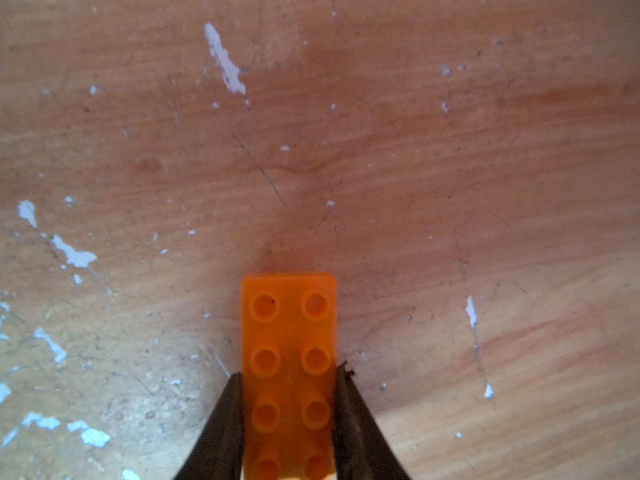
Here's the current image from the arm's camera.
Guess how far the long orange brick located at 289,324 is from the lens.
84 millimetres.
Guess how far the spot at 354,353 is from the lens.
112 millimetres.
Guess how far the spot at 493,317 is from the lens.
123 millimetres.
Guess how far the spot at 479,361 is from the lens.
122 millimetres.
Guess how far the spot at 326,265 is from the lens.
108 millimetres.
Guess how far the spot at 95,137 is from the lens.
89 millimetres.
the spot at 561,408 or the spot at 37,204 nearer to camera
The spot at 37,204.
